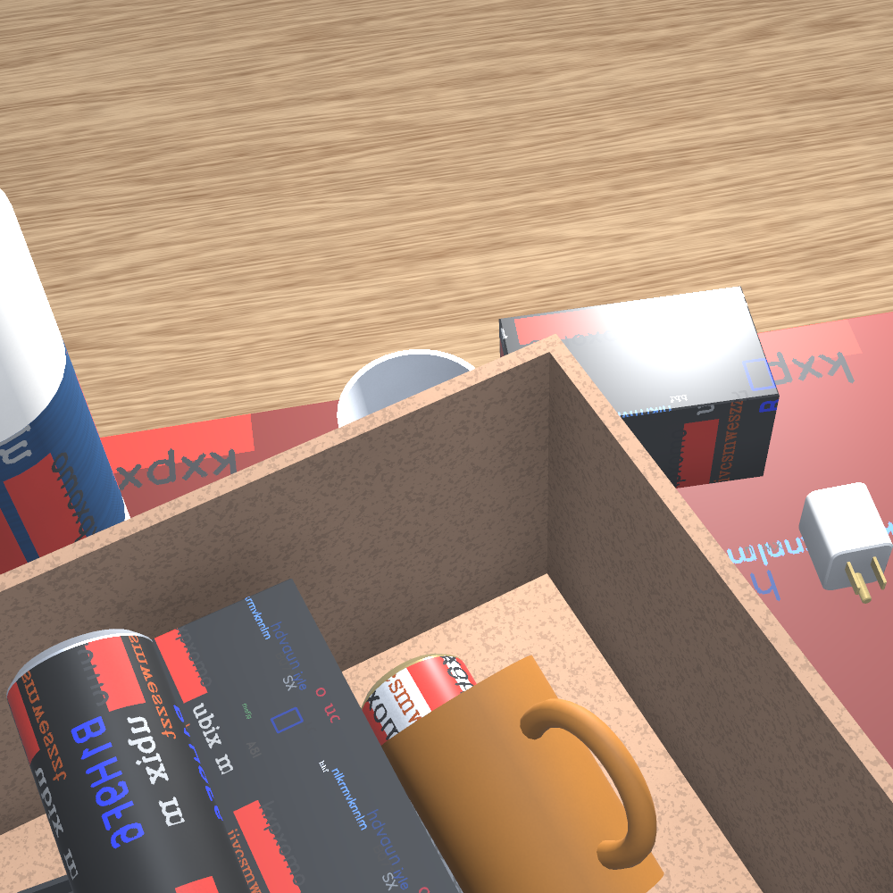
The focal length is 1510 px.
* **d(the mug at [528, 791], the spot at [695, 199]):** 57.0 in.
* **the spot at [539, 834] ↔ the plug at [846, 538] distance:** 10.0 in.
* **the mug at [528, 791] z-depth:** 20.9 in.
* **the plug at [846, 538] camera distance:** 27.8 in.
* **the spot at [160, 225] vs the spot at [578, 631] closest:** The spot at [578, 631].
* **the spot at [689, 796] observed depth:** 26.3 in.
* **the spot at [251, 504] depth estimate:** 23.0 in.
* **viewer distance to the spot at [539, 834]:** 20.7 in.
